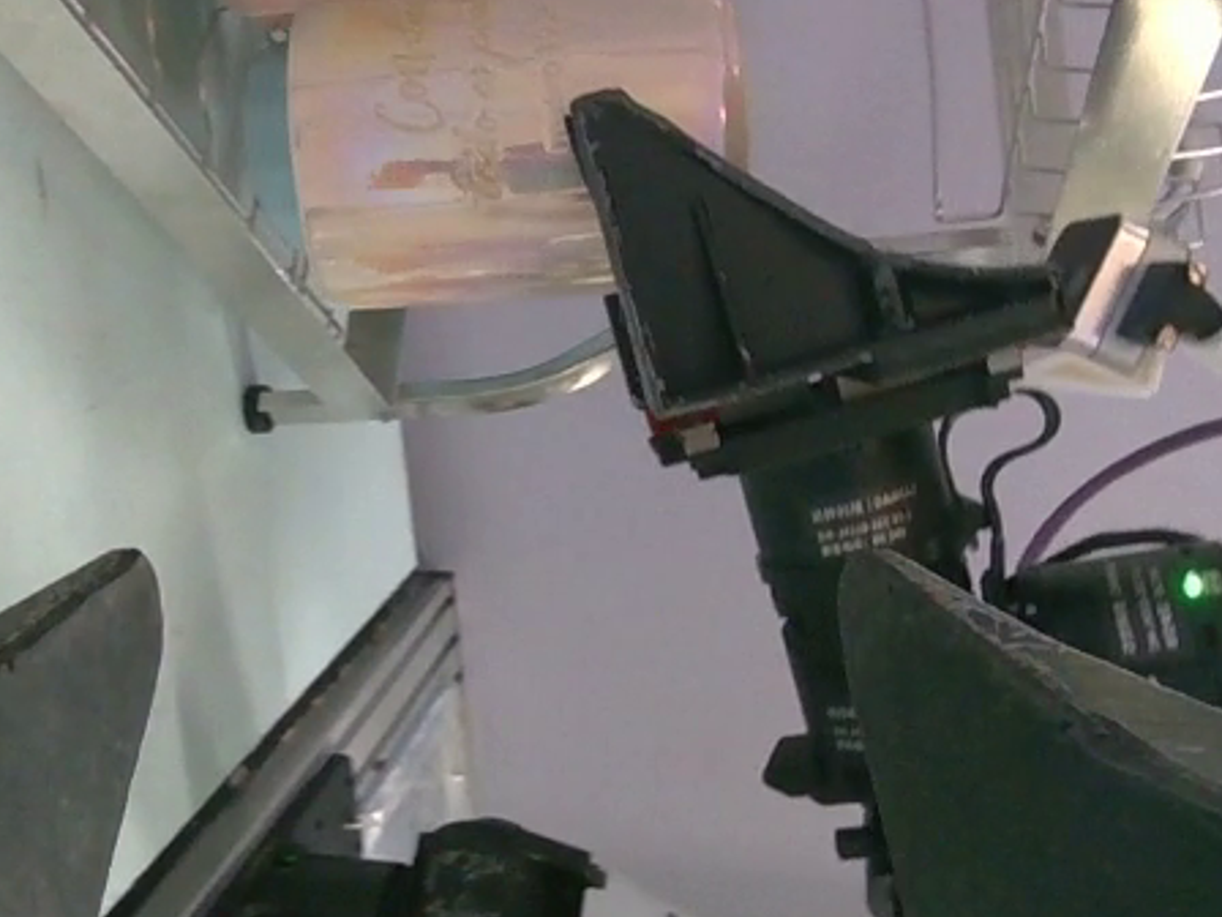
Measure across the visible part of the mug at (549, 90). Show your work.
Real size ≈ 11.4 cm
Endpoints: (287, 111), (741, 76)
Apparent size = √((741 − 287)² + (111 − 76)²) = 455 px
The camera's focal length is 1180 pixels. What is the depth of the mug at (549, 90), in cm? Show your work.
Depth = focal length × real size / apparent size = 1180 × 11.4 / 455 = 29.6 cm
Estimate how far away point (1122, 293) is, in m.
0.31
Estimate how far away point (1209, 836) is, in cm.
7.1
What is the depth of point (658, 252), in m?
0.28
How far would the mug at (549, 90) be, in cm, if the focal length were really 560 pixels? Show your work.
Depth = focal length × real size / apparent size = 560 × 11.4 / 455 = 14.0 cm
